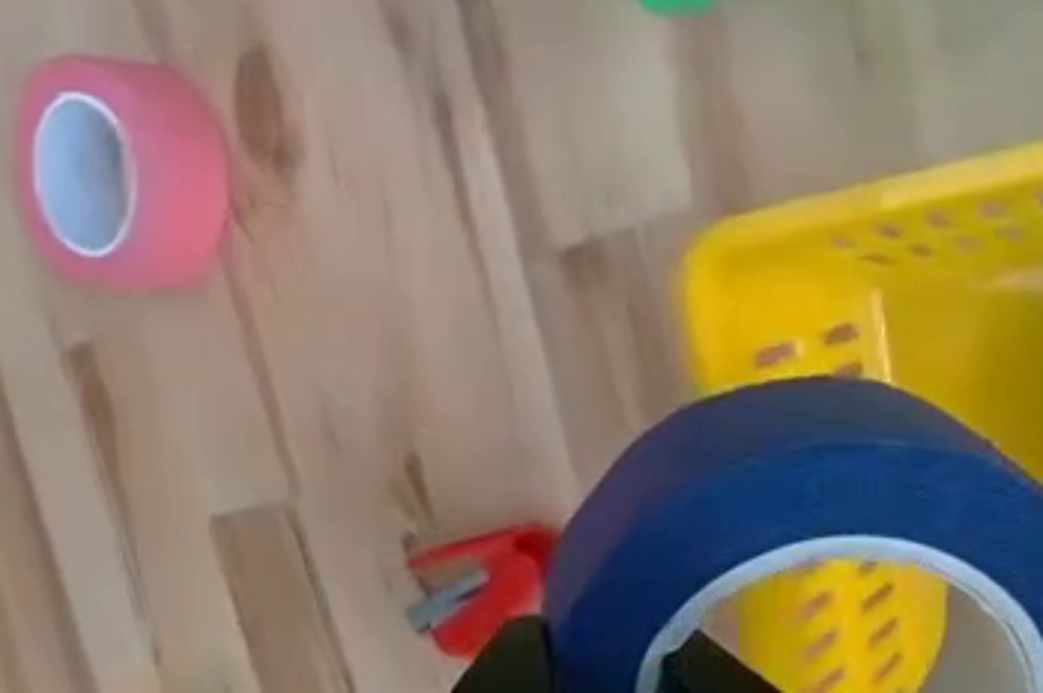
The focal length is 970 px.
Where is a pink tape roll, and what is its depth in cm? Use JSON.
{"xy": [118, 135], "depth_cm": 27.9}
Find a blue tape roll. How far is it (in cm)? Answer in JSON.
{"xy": [808, 470], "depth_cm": 10.0}
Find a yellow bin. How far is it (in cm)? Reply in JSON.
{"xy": [1041, 279], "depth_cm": 16.8}
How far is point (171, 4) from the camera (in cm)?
26.1
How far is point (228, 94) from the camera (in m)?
0.259
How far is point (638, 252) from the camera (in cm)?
20.9
